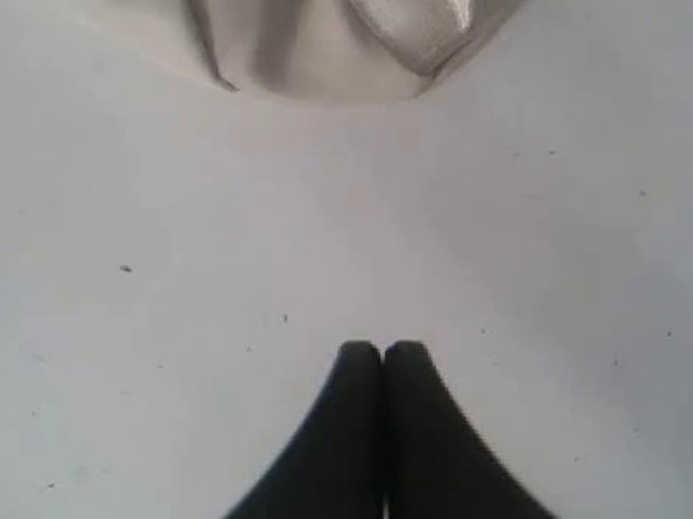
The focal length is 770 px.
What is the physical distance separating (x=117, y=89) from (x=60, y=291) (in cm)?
7.5

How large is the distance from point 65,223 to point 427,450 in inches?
8.77

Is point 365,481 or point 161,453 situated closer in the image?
point 365,481

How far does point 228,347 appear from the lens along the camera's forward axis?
0.899 feet

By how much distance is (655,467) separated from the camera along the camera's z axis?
0.268 metres

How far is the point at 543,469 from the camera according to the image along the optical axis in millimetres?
269

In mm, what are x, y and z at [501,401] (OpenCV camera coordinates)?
(53, 48, 271)

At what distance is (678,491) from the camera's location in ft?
0.877

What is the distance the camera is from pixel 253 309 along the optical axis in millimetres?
275

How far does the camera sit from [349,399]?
98 millimetres

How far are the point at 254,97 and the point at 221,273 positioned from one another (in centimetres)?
6.4

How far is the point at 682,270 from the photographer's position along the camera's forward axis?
0.275m

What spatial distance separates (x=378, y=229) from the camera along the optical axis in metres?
0.277

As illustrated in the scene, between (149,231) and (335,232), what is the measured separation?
0.066m

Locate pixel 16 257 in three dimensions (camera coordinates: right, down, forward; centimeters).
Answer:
(-11.5, -0.1, 27.8)

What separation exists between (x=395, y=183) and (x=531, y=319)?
6.8 centimetres

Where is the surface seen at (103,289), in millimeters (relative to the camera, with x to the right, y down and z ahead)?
(-85, 10, 276)

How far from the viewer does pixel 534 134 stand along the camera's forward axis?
0.919ft

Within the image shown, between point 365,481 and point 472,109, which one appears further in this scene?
point 472,109

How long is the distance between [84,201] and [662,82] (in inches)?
8.44
